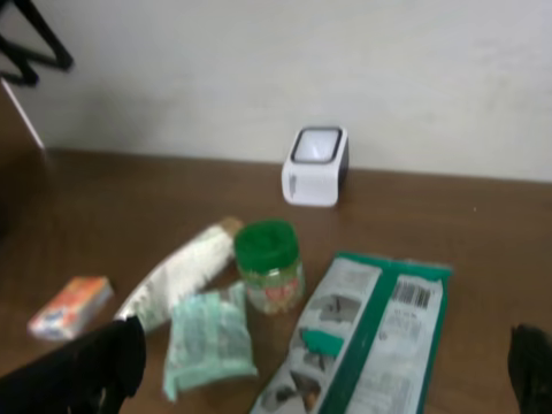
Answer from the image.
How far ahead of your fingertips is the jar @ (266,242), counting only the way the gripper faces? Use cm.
25.6 cm

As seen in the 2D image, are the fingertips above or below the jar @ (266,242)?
Below

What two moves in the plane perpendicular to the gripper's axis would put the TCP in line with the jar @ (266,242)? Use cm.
Left by 5.4 cm; down by 11.9 cm

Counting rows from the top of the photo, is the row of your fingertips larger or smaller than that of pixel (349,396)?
Smaller

